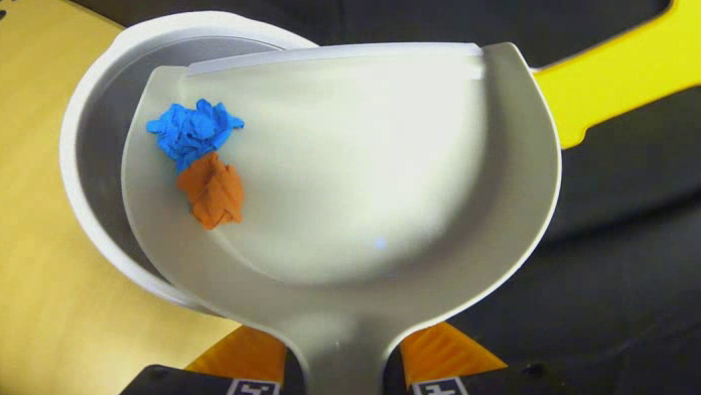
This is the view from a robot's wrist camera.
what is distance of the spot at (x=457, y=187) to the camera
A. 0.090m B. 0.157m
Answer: B
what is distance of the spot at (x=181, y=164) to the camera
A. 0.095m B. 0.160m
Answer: B
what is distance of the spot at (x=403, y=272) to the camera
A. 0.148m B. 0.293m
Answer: A
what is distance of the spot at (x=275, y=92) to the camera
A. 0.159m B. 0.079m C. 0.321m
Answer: A
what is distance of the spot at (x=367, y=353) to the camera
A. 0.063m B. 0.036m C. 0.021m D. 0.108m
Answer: D
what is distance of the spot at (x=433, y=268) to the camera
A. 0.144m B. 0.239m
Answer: A
